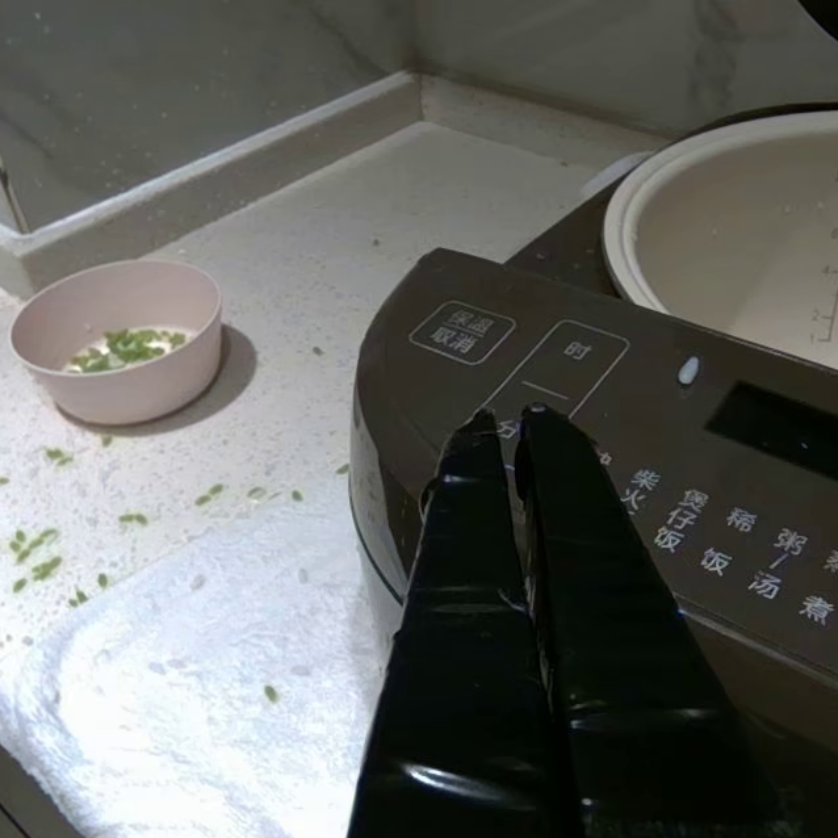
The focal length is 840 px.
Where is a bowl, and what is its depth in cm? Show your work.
Location: (139, 293)
Edges: (13, 347), (221, 338)
Span in the image = √((221 − 13)² + (347 − 338)²) = 208 px
True span ≈ 12.3 cm
Depth = focal length × true span ÷ span in the image = 840 × 12.3 ÷ 208 = 49.7 cm
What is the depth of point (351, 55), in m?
0.729
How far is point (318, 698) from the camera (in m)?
0.347
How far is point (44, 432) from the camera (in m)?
0.482
